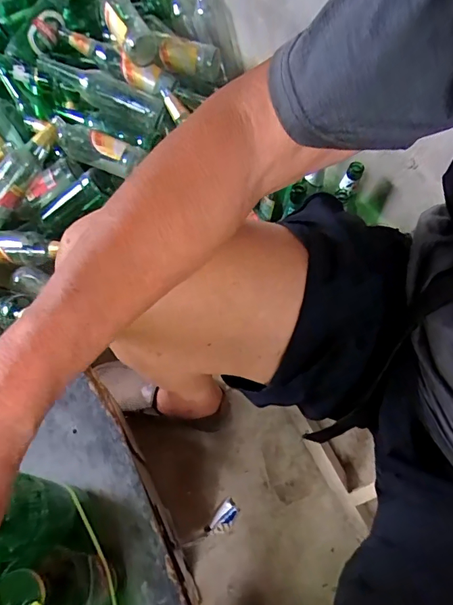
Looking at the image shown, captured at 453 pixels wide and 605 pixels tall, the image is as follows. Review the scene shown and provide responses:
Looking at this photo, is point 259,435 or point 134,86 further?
point 134,86

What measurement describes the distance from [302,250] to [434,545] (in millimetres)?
271

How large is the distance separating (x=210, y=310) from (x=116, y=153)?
617mm

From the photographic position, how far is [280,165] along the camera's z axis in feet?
1.01

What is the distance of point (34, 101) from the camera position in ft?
3.08

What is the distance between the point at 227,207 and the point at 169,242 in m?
0.06

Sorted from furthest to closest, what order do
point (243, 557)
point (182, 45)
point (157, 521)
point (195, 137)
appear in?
point (182, 45), point (243, 557), point (157, 521), point (195, 137)

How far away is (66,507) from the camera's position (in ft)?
1.39

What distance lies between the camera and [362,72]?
24.7cm

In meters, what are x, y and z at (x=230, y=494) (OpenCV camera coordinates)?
(0.006, 0.327, 0.720)

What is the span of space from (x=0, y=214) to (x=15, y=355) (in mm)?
765

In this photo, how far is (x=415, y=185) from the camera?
73.4cm

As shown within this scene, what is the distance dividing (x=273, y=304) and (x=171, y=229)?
0.14 metres

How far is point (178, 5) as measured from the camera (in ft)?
3.19

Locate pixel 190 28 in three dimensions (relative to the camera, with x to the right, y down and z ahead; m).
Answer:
(-0.092, -0.695, 1.066)

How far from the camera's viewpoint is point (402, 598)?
323 millimetres

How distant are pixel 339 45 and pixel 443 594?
384 millimetres

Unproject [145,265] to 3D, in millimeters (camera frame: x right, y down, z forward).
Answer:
(-49, -22, 255)

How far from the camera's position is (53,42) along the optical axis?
91.9 centimetres

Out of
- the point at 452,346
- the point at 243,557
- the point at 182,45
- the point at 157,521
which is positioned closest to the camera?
the point at 452,346

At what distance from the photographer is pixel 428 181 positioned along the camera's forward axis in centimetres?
69.4

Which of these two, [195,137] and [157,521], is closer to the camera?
[195,137]

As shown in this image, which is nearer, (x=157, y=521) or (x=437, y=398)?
(x=437, y=398)
